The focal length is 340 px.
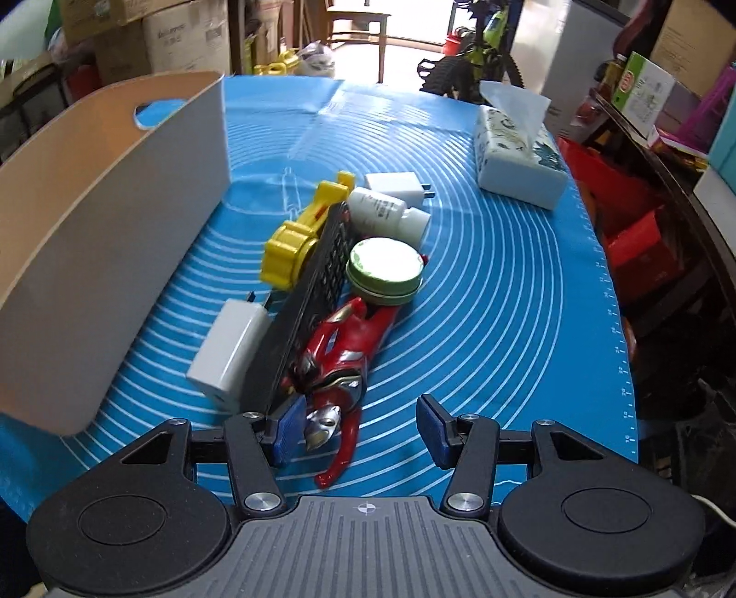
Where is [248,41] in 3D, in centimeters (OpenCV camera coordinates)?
(-46.4, -111.6, 95.3)

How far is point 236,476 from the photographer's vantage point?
6.5cm

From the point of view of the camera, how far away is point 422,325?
0.746 feet

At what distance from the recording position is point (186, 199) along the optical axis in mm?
214

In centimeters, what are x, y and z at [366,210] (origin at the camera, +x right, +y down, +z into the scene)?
(0.1, -8.0, 23.4)

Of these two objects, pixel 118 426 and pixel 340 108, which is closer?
pixel 118 426

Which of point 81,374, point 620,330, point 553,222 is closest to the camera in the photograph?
point 81,374

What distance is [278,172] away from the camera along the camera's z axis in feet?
1.012

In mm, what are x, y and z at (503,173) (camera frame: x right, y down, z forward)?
(134, -147, 293)

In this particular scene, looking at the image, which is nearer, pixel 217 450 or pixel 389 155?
pixel 217 450

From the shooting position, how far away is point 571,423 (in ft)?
0.643

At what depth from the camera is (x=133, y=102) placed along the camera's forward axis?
0.228 metres

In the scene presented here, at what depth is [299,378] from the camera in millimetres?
157

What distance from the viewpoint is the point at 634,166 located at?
0.773 metres

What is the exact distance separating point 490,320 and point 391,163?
20.0 cm

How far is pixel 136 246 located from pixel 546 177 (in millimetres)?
348

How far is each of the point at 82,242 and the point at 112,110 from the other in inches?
9.54

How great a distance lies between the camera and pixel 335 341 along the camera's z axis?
0.581ft

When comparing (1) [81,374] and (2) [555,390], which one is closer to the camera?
(1) [81,374]

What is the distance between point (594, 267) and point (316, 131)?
0.338 m

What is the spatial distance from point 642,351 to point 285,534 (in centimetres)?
81.4

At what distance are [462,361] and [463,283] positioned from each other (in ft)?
0.213

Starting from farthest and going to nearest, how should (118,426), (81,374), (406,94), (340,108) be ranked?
(406,94) → (340,108) → (118,426) → (81,374)
